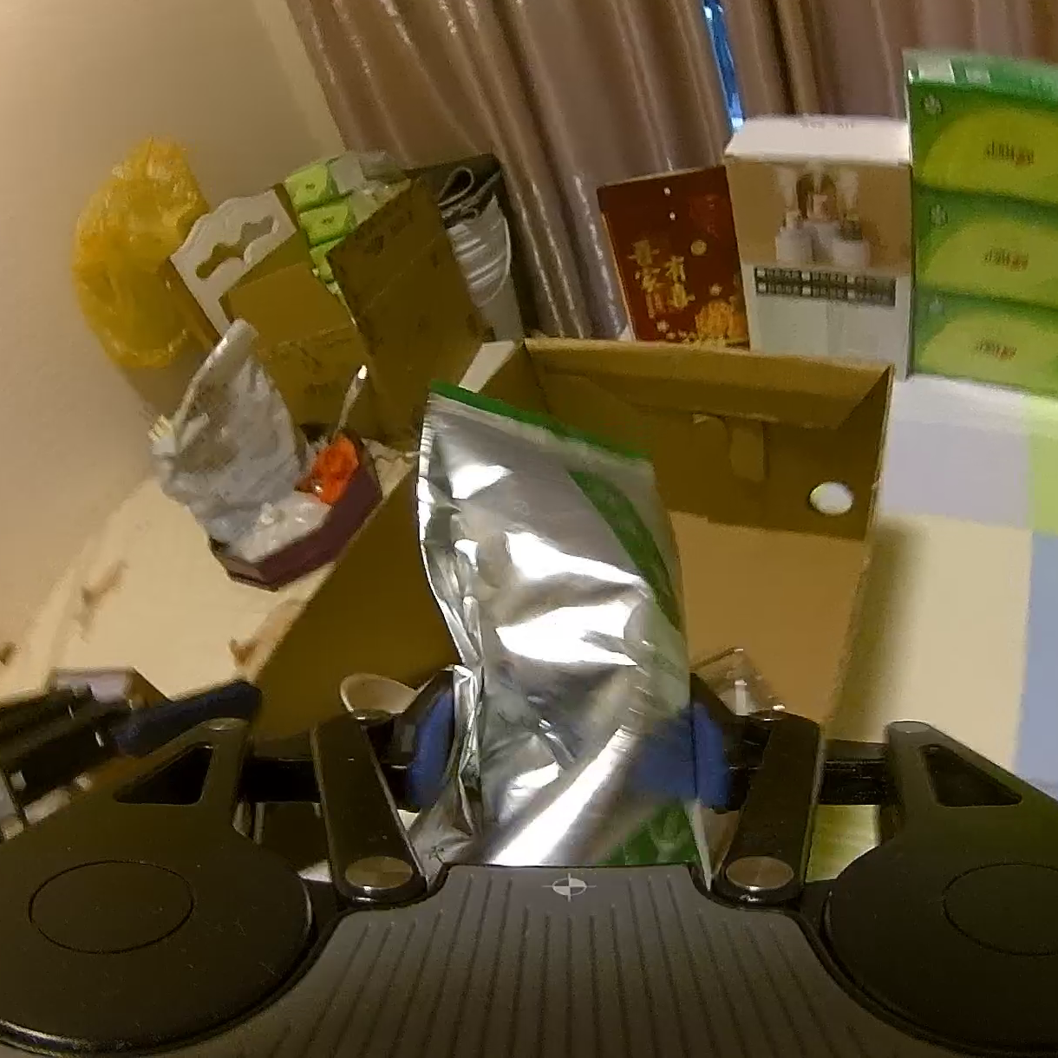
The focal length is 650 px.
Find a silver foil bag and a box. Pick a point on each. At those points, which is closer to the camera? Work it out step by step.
Silver foil bag: pixel (548, 546), depth ~ 12.6 cm
Box: pixel (818, 186), depth ~ 36.9 cm
Depths: 12.6 < 36.9
Answer: silver foil bag
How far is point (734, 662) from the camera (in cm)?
30.3
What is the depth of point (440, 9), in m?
1.10
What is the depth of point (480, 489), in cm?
13.7
